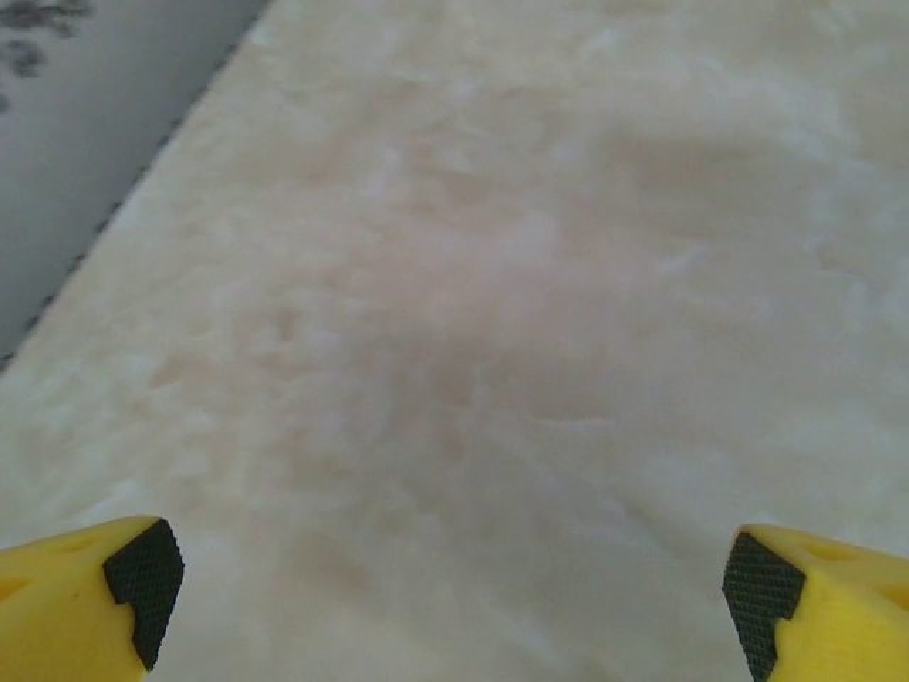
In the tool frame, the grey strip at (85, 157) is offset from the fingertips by 0.171 m left, 0.038 m up and 0.201 m forward.
